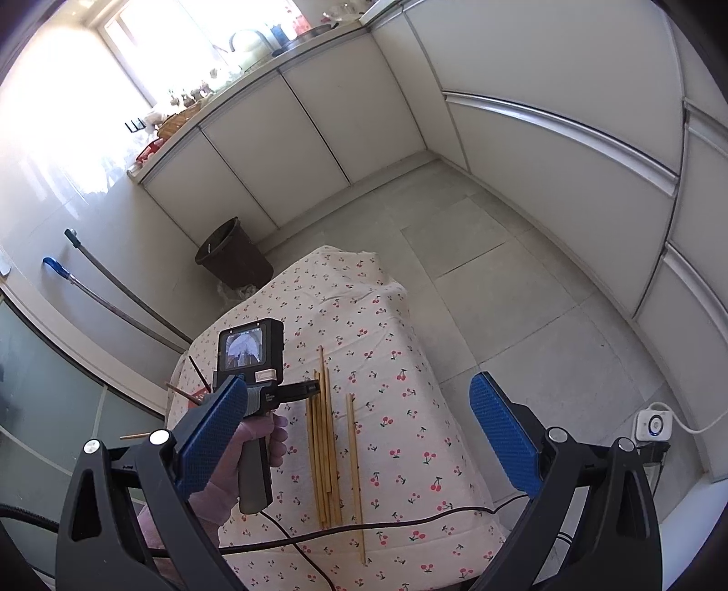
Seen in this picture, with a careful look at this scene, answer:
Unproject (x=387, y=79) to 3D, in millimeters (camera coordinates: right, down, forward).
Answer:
(118, -917, 893)

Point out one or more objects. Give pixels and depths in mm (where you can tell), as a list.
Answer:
- white power adapter [653,423]
- dark bin [234,255]: 1042 mm
- black cable [365,526]

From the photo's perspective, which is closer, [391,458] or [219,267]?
[391,458]

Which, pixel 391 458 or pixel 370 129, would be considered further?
pixel 370 129

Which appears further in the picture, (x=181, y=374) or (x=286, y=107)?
(x=286, y=107)

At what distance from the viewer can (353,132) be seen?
3.433ft

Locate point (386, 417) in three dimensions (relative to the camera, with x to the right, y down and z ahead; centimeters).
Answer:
(3.5, 14.9, 33.8)

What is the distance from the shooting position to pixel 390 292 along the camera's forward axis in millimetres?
500

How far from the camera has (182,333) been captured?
83.8cm

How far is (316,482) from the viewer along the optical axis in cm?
31.5

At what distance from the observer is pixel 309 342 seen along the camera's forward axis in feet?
1.570

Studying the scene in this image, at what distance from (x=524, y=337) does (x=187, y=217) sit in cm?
141.5

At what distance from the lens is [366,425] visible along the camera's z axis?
0.343m

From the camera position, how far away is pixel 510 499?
372mm

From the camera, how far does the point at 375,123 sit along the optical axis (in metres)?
1.032

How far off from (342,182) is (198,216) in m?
0.707

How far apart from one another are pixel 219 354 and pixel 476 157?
877mm

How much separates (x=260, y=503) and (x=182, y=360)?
654 mm
